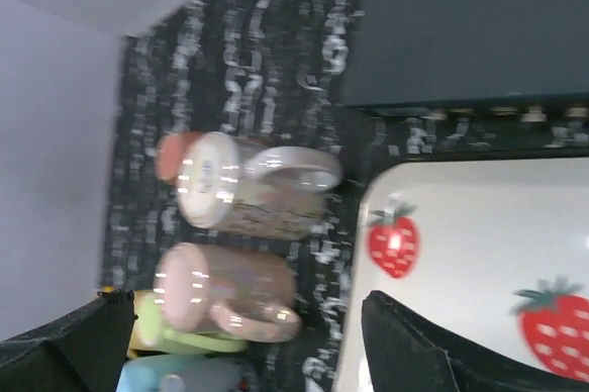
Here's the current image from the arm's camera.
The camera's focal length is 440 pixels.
If each object's y is its pixel distance from the top edge of the image, which is nearer zero, the handle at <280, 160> or the pink mug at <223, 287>?

The handle.

With the camera held level facing south, which way from centre lies the strawberry tray at <532, 251>, east or west?

West.

